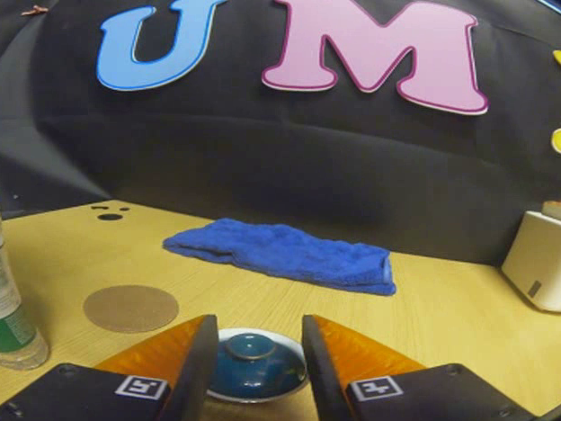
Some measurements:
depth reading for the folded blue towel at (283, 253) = 46.0 centimeters.
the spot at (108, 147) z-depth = 60.7 centimeters.
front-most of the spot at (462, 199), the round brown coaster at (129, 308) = The round brown coaster at (129, 308).
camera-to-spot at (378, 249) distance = 47.7 centimeters.
